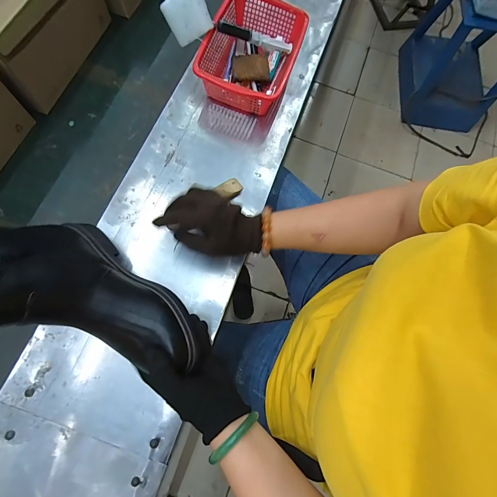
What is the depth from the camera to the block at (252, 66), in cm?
50.6
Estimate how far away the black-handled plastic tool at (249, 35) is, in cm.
50.3
